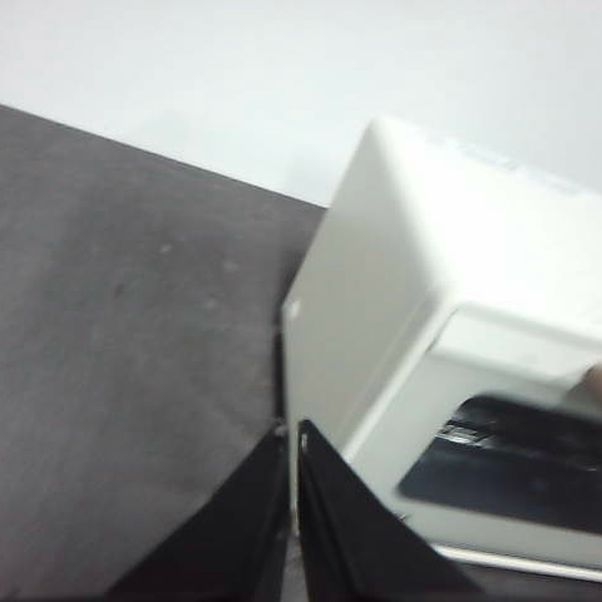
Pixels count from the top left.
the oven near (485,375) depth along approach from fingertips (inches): 4.8
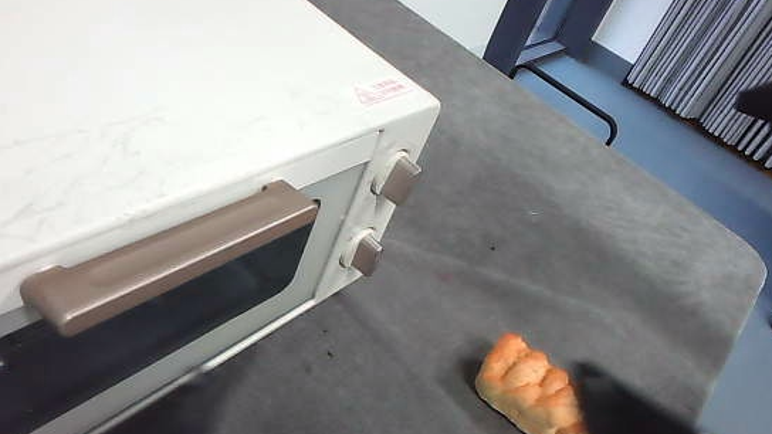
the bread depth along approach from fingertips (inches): 12.5
